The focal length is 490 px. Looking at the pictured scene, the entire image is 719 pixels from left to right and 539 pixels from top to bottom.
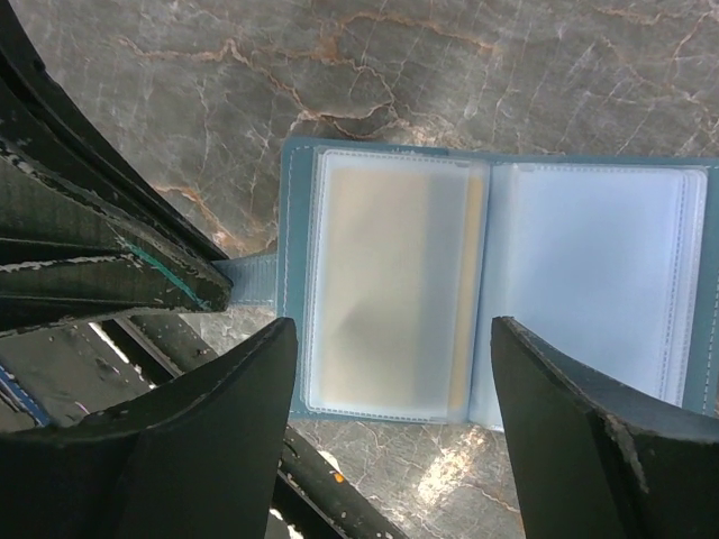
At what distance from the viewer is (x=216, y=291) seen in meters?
0.166

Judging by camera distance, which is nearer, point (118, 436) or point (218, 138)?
point (118, 436)

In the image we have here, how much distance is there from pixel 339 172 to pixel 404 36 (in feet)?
0.209

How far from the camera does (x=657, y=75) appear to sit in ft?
0.524

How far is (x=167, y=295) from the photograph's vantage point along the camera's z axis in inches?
6.36

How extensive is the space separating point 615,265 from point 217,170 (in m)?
0.167

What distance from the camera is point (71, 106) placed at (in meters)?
0.139

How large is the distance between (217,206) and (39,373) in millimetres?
135

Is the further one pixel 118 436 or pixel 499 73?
pixel 499 73

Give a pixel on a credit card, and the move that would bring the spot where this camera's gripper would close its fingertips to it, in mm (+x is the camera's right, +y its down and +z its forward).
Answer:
[396, 281], offset (3, -13, 32)

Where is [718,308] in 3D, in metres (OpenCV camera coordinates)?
(0.122, 0.013, 0.155)

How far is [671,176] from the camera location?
0.488 feet

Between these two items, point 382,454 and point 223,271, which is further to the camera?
point 382,454

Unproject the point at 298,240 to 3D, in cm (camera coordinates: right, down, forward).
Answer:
(-2.2, -1.0, 17.7)

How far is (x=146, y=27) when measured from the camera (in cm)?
22.9

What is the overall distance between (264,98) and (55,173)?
0.108 m

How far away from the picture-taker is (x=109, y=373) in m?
0.247

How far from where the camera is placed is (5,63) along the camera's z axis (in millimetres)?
119
